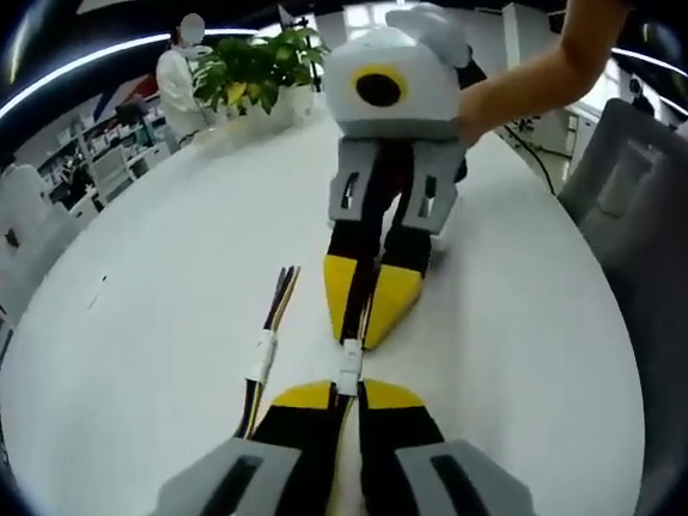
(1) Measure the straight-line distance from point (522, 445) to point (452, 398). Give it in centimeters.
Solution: 5.3 centimeters
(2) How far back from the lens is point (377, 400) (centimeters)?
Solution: 9.1 centimeters
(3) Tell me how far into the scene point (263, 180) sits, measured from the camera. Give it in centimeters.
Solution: 36.3 centimeters
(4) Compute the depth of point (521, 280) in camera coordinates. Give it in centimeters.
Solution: 15.7 centimeters
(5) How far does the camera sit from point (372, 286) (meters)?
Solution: 0.160 meters
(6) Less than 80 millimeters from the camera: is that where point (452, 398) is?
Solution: no
